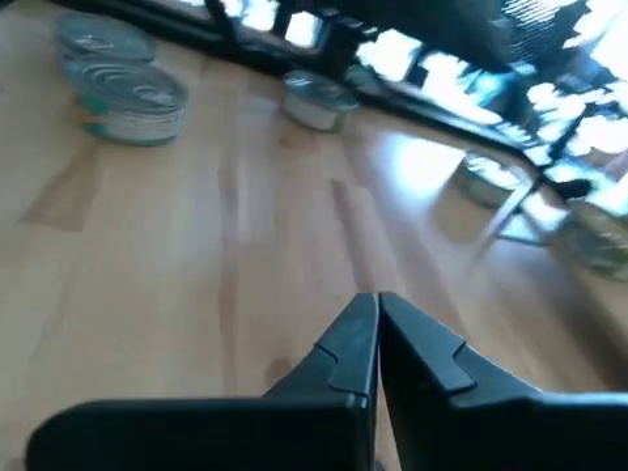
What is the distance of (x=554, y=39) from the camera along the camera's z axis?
2.230 m

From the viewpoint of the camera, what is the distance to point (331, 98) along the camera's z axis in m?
0.498

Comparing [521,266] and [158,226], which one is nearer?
[158,226]

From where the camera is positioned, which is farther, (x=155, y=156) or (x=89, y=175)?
(x=155, y=156)

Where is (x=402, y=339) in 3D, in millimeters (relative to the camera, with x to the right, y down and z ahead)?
(16, 19, 78)

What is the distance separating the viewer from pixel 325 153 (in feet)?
1.507

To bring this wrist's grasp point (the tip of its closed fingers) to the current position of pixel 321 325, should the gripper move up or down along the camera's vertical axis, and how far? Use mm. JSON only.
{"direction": "down", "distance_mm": 38}

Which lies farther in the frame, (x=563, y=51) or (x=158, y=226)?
(x=563, y=51)

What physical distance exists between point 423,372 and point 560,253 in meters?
0.386

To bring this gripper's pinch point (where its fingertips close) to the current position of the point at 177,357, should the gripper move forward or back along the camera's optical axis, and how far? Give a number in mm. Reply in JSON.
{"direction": "forward", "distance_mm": 113}

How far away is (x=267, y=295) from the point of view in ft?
0.901

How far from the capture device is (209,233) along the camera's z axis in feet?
0.983

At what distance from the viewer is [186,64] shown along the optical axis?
502mm

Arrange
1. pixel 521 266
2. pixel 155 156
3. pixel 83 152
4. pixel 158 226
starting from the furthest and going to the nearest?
1. pixel 521 266
2. pixel 155 156
3. pixel 83 152
4. pixel 158 226

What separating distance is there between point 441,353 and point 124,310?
20.3cm

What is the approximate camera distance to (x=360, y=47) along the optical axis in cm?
56.2

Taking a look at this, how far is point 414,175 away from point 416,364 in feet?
1.485

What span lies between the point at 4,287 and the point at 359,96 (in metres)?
0.500

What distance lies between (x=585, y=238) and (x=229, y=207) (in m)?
0.318

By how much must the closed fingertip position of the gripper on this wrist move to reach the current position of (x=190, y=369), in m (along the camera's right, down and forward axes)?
(-0.080, 0.049, 0.110)

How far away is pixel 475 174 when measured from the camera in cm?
49.6

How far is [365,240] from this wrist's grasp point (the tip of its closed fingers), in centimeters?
25.7

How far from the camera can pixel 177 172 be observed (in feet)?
1.116

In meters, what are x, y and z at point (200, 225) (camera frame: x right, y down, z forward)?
(-0.078, -0.007, 0.302)

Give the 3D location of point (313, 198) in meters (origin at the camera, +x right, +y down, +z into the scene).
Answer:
(0.000, -0.033, 0.382)

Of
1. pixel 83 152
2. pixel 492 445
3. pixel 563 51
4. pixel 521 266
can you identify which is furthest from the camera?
pixel 563 51

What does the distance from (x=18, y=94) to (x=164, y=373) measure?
0.270 metres
